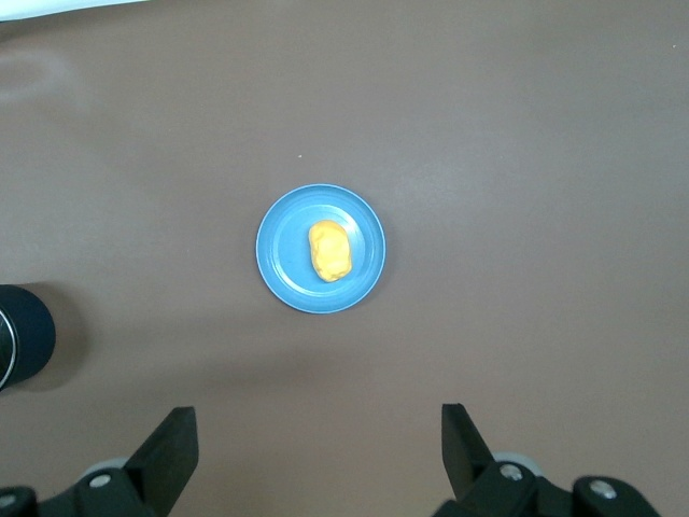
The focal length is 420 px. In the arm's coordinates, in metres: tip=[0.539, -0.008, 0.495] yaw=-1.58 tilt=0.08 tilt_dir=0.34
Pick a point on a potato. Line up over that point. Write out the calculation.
Potato: pixel (329, 250)
Spot straight below the gripper: (346, 286)
Offset right in the picture: about -0.023 m
Offset up in the picture: about 0.057 m
Picture right, in the arm's axes = (cos(yaw), sin(yaw)) = (cos(-1.58), sin(-1.58)) = (-0.009, -1.000)
Picture up, in the arm's axes = (-sin(yaw), cos(yaw)) = (1.000, -0.009)
Move = offset right * picture right + offset up * picture up = -0.023 * (-0.009, -1.000) + 0.057 * (1.000, -0.009) = (0.057, 0.022) m
New position = tip + move = (0.539, -0.008) + (0.057, 0.022) = (0.596, 0.014) m
Length of the move = sqrt(0.057^2 + 0.022^2) = 0.061 m
Lined up already (within 0.02 m)? 0.061 >= 0.02, so no
